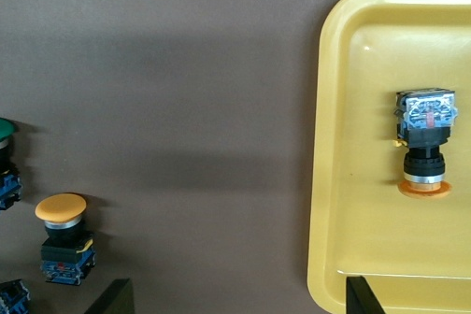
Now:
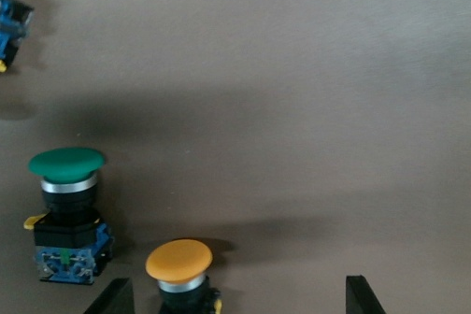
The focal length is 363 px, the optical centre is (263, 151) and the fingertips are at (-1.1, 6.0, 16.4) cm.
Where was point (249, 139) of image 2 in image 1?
[120, 129]
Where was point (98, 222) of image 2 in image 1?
[7, 173]
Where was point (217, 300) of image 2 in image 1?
[90, 239]
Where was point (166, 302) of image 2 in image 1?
[49, 235]
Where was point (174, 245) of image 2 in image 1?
[59, 197]
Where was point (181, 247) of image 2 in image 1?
[64, 199]
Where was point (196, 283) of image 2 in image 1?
[70, 225]
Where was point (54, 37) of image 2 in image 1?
out of view
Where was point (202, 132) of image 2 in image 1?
[87, 119]
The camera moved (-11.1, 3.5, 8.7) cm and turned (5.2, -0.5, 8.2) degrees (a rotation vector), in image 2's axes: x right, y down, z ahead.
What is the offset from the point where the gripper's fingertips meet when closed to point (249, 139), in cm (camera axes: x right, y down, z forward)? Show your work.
In image 1: (120, 129)
Lens distortion: small
Without the rotation = (120, 129) rotated by (-5.2, 0.5, -8.2) degrees = (124, 182)
Parallax in x = 124 − 249 = -125 px
Pixels from centre = 124 − 263 = -139 px
Depth = (focal length × move right − pixels from centre × move ahead) / parallax = (363 × (-11.1) − (-139) × 8.7) / (-125) = (-4029.3 − (-1209.3)) / (-125) = -2820 / (-125) = 22.6 cm
Right of the camera = (x − centre x) × depth / focal length = (249 − 263) × 22.6 / 363 = -0.9 cm
Down from the camera = (y − centre y) × depth / focal length = (139 − 151) × 22.6 / 363 = -0.7 cm
Offset = (right, down, depth) − fingertips = (-0.9, -0.7, 22.6) − (-1.1, 6.0, 16.4) = (0.2, -6.7, 6.2) cm
Between the fingers? no
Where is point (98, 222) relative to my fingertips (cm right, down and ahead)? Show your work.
In image 1: (7, 173)
Lens distortion: small
Without the rotation = (7, 173) rotated by (-5.2, 0.5, -8.2) degrees = (16, 243)
Parallax in x = 16 − 98 = -82 px
Pixels from centre = 16 − 263 = -247 px
Depth = (focal length × move right − pixels from centre × move ahead) / parallax = (363 × (-11.1) − (-247) × 8.7) / (-82) = (-4029.3 − (-2148.9)) / (-82) = -1880.4 / (-82) = 22.9 cm
Right of the camera = (x − centre x) × depth / focal length = (98 − 263) × 22.9 / 363 = -10.4 cm
Down from the camera = (y − centre y) × depth / focal length = (222 − 151) × 22.9 / 363 = 4.5 cm
Offset = (right, down, depth) − fingertips = (-10.4, 4.5, 22.9) − (-1.1, 6.0, 16.4) = (-9.3, -1.5, 6.5) cm
Between the fingers? no
